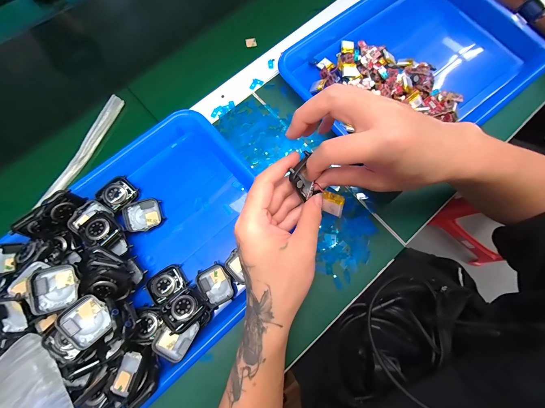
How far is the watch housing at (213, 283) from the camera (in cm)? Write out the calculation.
Edge pixels: (206, 269), (225, 302)
True span ≈ 4.5 cm
Apparent span = √((225 − 206)² + (302 − 269)²) = 38 px
Focal length ≈ 240 px
Depth = focal length × true span ÷ apparent span = 240 × 4.5 ÷ 38 = 28.4 cm
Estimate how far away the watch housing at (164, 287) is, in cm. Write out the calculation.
Edge pixels: (150, 295), (182, 273)
True span ≈ 4.6 cm
Apparent span = √((182 − 150)² + (295 − 273)²) = 39 px
Depth = focal length × true span ÷ apparent span = 240 × 4.6 ÷ 39 = 28.3 cm
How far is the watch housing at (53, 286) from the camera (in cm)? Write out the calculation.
Edge pixels: (27, 289), (78, 289)
True span ≈ 5.0 cm
Apparent span = 78 − 27 = 51 px
Depth = focal length × true span ÷ apparent span = 240 × 5.0 ÷ 51 = 23.5 cm
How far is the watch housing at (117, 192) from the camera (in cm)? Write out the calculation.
Edge pixels: (95, 197), (138, 190)
True span ≈ 5.5 cm
Apparent span = √((138 − 95)² + (197 − 190)²) = 44 px
Depth = focal length × true span ÷ apparent span = 240 × 5.5 ÷ 44 = 30.0 cm
